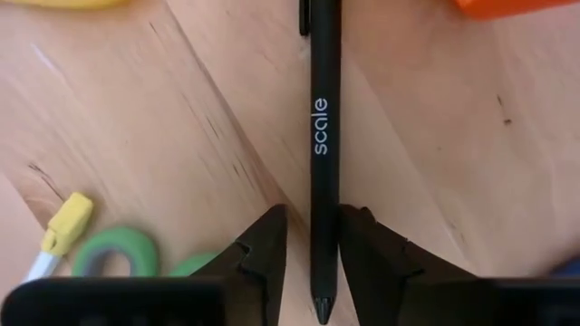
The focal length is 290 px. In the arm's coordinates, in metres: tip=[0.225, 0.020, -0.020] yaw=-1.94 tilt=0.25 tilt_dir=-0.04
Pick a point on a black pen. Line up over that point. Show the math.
Black pen: pixel (324, 173)
Spot straight below the gripper: (316, 215)
Error right in the picture ≈ 0.002 m
Error up in the picture ≈ 0.018 m
Picture right, in the arm's axes = (cos(yaw), sin(yaw)) = (cos(-1.94), sin(-1.94)) = (-0.361, -0.933)
Picture up, in the arm's axes = (-sin(yaw), cos(yaw)) = (0.933, -0.361)
Move = error right × picture right + error up × picture up = 0.002 × (-0.361, -0.933) + 0.018 × (0.933, -0.361) = (0.016, -0.008) m
Target = tip + move = (0.225, 0.020) + (0.016, -0.008) = (0.241, 0.012) m
Length of the move = √(0.016² + (-0.008)²) = 0.018 m
Lined up before the move (within 0.02 m)? 0.018 < 0.02, so yes
